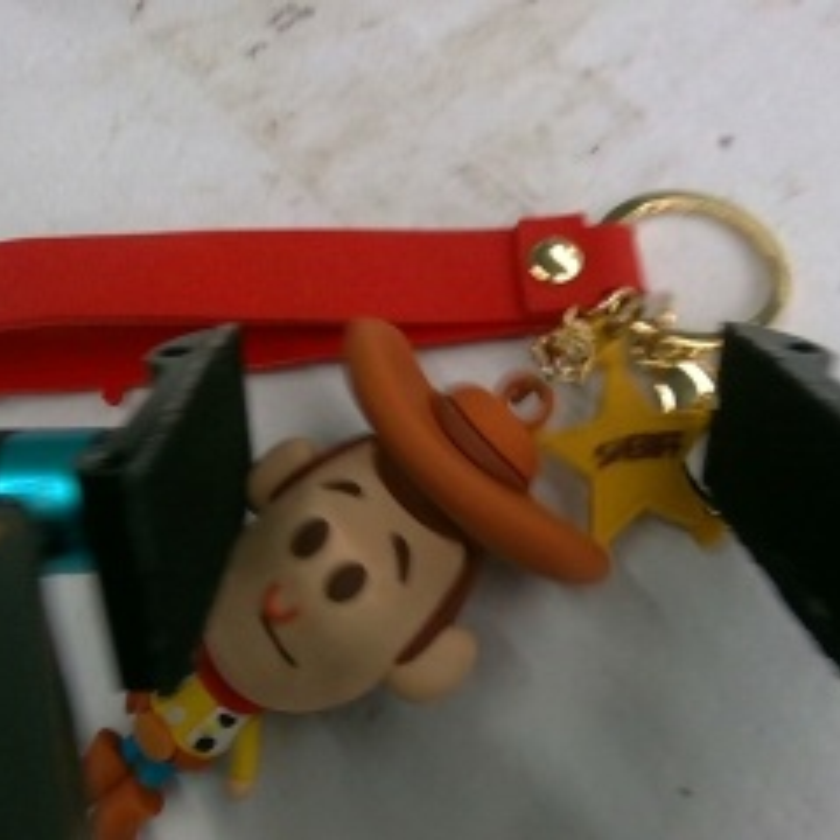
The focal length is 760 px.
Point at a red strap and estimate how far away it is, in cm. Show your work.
Position in the image: (47, 313)
Edge pixels: (265, 232), (271, 365)
Span in the image = sqrt((271 - 265)**2 + (365 - 232)**2) = 133 px
Actual span ~ 1.9 cm
Distance = focal length * actual span / span in the image = 760 * 1.9 / 133 = 10.9 cm
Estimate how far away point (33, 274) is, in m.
0.104
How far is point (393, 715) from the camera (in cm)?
9.7
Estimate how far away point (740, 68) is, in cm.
13.0
